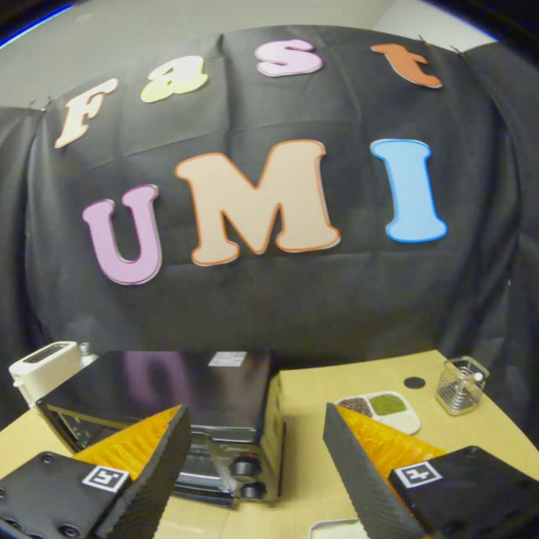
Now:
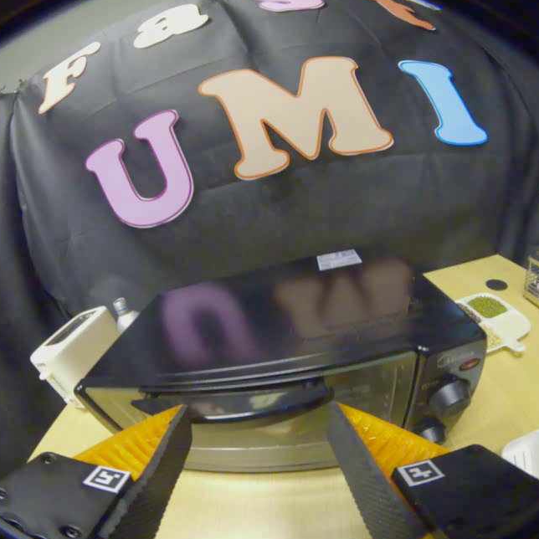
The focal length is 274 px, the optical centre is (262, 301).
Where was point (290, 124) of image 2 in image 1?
[245, 218]
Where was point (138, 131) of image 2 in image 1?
[125, 199]
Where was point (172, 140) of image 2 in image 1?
[150, 214]
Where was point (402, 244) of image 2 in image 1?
[331, 335]
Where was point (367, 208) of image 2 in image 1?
[302, 301]
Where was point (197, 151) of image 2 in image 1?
[168, 228]
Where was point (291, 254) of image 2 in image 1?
[234, 334]
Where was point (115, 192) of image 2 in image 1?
[101, 246]
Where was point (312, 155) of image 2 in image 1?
[259, 250]
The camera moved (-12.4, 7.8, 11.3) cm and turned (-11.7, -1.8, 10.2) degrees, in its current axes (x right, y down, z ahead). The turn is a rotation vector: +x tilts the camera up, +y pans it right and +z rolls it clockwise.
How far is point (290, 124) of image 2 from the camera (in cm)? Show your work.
In image 1: (245, 218)
Lens distortion: too large to triangulate
Depth by eye ≈ 45.0 cm
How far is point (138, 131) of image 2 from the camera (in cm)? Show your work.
In image 1: (125, 199)
Lens distortion: too large to triangulate
Depth by eye ≈ 48.1 cm
